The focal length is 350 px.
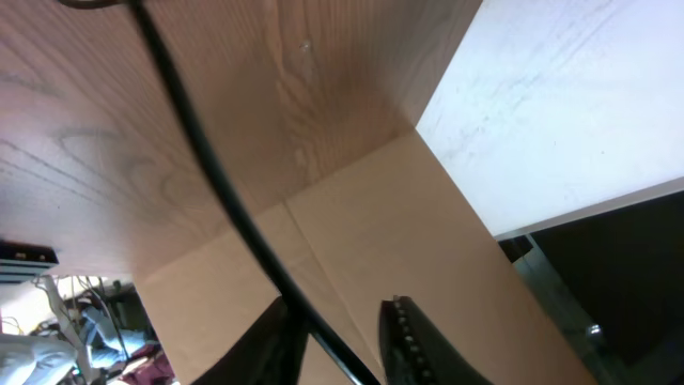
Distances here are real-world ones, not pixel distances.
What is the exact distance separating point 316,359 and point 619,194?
0.658 metres

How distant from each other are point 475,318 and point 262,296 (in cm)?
51.2

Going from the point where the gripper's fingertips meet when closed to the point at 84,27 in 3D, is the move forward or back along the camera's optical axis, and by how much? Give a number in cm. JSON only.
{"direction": "forward", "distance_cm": 15.2}

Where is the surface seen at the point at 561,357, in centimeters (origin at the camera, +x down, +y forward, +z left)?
(38.4, 80.1, -50.7)

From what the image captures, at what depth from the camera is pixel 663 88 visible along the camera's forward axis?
380 mm

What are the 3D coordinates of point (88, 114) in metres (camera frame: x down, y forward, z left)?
(-0.072, 0.317, 0.236)

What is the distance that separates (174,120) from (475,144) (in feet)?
1.969

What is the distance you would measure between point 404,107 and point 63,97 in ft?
1.995

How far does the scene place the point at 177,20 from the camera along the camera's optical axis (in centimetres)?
28.1

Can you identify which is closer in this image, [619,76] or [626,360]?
[619,76]

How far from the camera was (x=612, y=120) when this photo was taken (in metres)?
0.449

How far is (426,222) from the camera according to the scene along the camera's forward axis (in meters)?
0.890

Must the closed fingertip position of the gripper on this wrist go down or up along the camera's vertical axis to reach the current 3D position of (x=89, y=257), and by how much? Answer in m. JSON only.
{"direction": "down", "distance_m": 0.074}

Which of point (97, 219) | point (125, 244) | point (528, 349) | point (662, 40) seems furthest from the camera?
point (528, 349)

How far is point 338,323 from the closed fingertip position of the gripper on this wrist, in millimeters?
775

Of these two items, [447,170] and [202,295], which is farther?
[447,170]

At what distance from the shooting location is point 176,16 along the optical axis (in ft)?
0.912

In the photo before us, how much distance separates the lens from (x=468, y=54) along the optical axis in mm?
623

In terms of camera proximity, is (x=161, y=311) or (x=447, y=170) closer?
(x=161, y=311)

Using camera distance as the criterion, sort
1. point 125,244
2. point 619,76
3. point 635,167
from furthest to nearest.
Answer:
point 125,244
point 635,167
point 619,76

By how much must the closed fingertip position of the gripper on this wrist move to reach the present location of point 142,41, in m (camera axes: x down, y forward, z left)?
(-0.158, 0.186, 0.164)

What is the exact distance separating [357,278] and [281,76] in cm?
56.2

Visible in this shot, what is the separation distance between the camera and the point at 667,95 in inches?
14.96

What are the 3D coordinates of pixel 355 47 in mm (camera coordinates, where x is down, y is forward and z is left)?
(-191, 454, -14)

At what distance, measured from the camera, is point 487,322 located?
825mm

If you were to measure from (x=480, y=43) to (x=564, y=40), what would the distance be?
0.508 ft

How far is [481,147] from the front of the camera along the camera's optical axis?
73.9 cm
